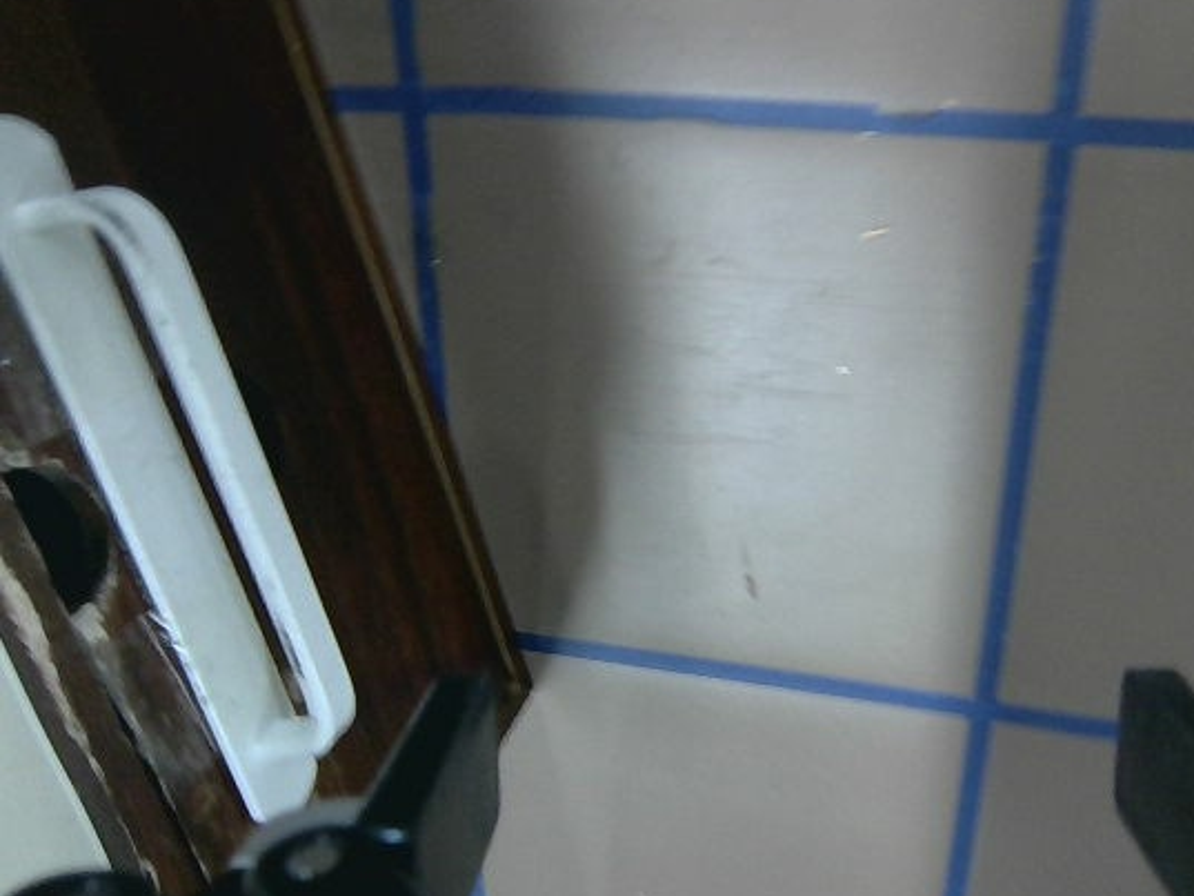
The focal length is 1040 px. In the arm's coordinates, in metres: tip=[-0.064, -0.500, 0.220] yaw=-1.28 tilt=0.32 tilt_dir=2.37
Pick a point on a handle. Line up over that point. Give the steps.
Handle: at (67, 292)
Where the gripper would land: (961, 319)
Error right in the image: about -0.205 m
Error up in the image: about 0.040 m
Image right, in the arm's axes = (cos(yaw), sin(yaw)) = (cos(-1.28), sin(-1.28)) = (0.287, -0.958)
Image up, in the arm's axes = (-sin(yaw), cos(yaw)) = (0.958, 0.287)
Move = error right * image right + error up * image up = -0.205 * (0.287, -0.958) + 0.040 * (0.958, 0.287) = (-0.021, 0.208) m
Target = tip + move = (-0.064, -0.500) + (-0.021, 0.208) = (-0.085, -0.292) m
Distance to move = sqrt((-0.021)^2 + 0.208^2) = 0.209 m
Already lined up (within 0.02 m)? 0.209 >= 0.02, so no
